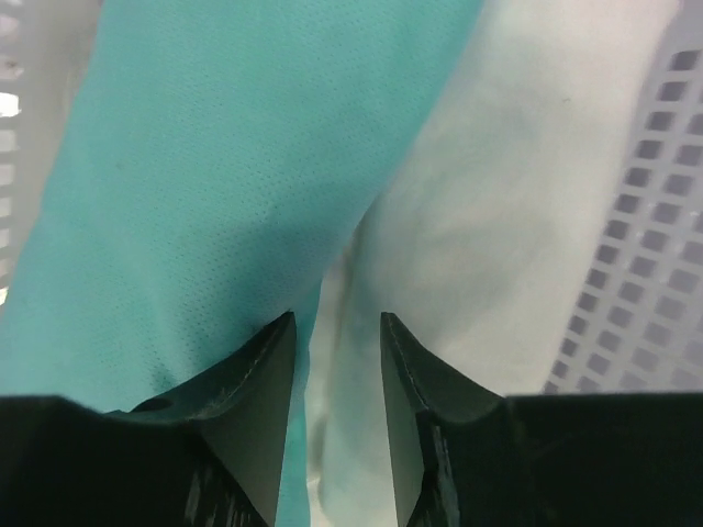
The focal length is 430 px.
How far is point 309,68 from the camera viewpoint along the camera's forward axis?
113 millimetres

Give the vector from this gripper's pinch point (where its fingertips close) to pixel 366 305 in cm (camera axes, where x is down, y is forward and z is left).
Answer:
(-0.4, 1.6, -1.1)

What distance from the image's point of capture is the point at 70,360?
133 mm

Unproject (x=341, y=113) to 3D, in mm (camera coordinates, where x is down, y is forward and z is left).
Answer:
(-42, 118, 4)

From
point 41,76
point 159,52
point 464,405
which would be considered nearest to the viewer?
point 464,405

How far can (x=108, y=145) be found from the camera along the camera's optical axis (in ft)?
0.392

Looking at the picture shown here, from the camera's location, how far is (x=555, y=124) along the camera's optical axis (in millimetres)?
139

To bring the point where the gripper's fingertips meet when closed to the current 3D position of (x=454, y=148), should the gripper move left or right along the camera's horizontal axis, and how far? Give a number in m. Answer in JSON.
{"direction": "right", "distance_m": 0.040}

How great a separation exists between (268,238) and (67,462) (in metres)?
0.090

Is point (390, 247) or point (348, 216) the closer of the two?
point (348, 216)

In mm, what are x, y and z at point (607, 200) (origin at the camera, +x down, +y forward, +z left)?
(-21, 137, -81)

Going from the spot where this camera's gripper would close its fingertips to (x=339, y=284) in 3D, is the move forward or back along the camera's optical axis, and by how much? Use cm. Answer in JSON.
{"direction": "forward", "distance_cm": 1.9}

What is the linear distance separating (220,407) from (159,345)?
0.066m

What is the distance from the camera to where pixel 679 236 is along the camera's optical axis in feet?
0.488

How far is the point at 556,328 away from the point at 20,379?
0.581 ft

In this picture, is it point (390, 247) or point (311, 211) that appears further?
point (390, 247)

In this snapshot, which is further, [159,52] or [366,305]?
[366,305]

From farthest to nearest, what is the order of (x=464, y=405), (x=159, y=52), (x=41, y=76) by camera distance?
(x=41, y=76) → (x=159, y=52) → (x=464, y=405)

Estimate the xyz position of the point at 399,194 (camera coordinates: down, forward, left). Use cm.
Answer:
(-2.5, 15.0, -1.6)

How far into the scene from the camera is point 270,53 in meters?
0.112

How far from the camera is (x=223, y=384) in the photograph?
86 millimetres

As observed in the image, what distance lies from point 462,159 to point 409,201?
23mm

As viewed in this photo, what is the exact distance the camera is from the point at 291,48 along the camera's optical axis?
0.365 feet

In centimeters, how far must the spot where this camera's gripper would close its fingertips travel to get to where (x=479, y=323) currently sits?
5.4

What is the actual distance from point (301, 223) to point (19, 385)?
0.349ft

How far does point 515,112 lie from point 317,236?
77 millimetres

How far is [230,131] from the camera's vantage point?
0.381ft
